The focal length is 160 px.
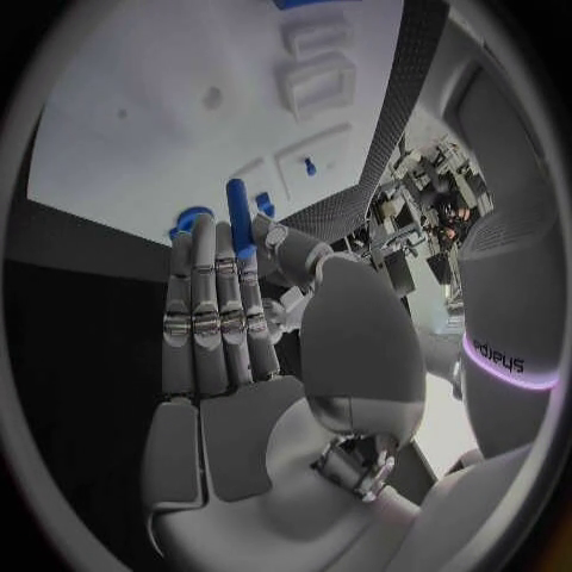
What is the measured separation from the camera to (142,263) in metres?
0.247

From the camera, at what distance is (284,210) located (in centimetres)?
31.8

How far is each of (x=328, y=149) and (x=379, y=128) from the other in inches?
3.91

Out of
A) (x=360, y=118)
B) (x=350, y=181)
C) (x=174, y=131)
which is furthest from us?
(x=350, y=181)

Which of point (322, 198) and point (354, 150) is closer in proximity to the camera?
point (354, 150)

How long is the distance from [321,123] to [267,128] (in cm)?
6.8

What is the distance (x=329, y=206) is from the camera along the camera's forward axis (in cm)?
38.3

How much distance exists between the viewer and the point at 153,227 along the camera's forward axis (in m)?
0.188

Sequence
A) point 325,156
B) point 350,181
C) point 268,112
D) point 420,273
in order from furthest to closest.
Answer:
point 420,273
point 350,181
point 325,156
point 268,112

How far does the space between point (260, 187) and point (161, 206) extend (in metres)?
0.148

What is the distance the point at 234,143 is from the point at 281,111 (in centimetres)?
5.9

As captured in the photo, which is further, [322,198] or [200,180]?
[322,198]

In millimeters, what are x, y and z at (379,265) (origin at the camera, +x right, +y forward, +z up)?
(745, 1107, 119)

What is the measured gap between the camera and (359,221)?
566 millimetres

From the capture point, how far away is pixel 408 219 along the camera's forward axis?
1.247 metres

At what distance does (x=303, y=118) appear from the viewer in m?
0.146

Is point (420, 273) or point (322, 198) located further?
point (420, 273)

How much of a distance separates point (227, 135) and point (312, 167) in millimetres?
119

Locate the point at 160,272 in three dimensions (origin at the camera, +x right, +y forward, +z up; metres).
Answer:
(-0.289, 0.308, 0.022)

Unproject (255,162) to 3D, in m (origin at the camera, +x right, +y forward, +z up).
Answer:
(-0.036, 0.184, 0.127)

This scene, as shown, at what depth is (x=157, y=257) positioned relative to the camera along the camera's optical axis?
0.857 feet

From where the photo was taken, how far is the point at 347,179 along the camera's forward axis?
0.290 meters
